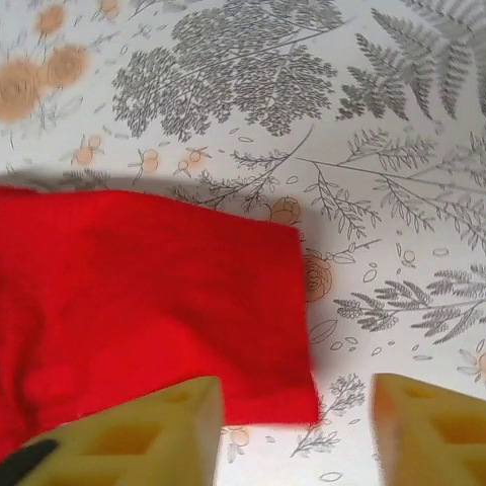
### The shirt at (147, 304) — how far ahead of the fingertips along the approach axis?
99 millimeters

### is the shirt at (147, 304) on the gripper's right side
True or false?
false

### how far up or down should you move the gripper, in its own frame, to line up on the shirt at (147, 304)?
down 41 millimeters

